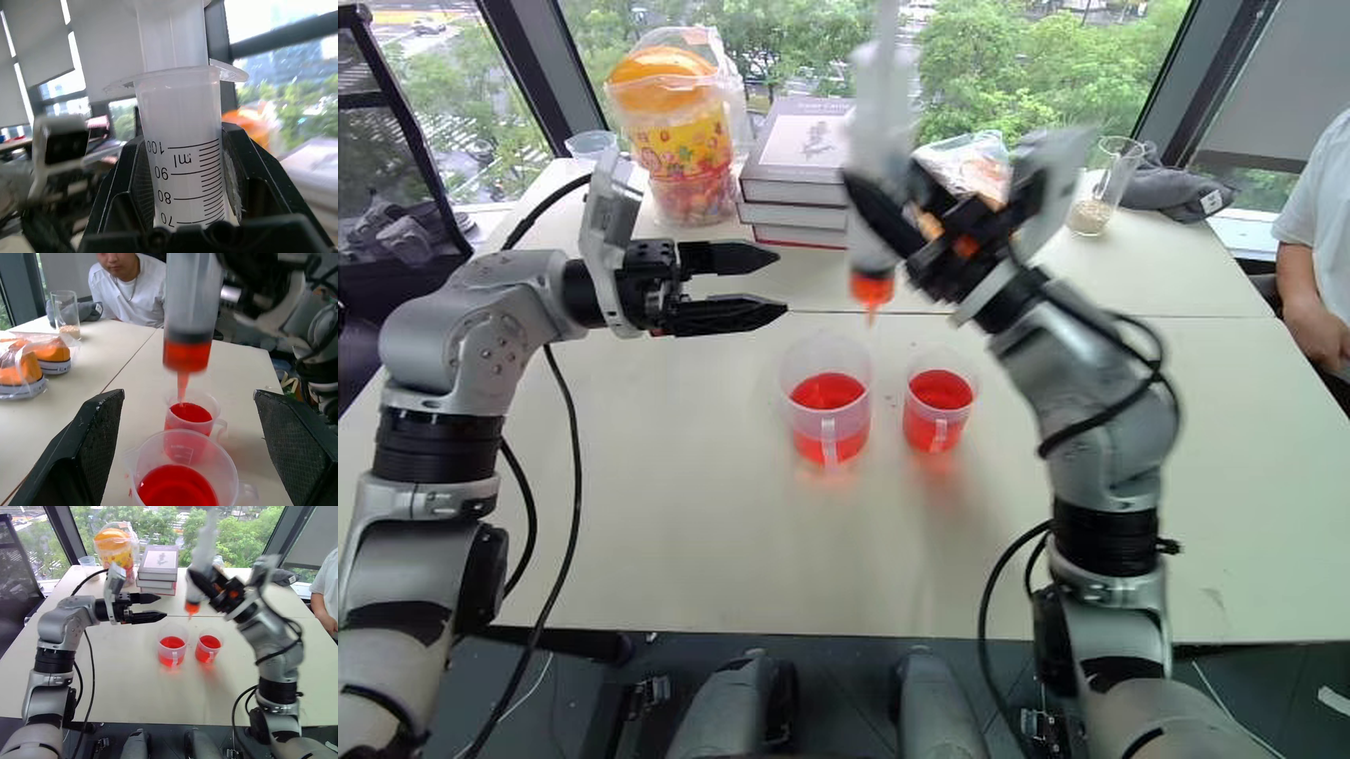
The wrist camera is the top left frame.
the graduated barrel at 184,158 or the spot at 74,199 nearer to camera The graduated barrel at 184,158
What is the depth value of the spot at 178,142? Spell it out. Eight centimetres
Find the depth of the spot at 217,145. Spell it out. Eight centimetres
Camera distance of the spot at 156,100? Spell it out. Eight centimetres
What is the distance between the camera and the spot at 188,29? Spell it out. Eight centimetres
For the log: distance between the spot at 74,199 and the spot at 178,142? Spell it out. Sixteen centimetres
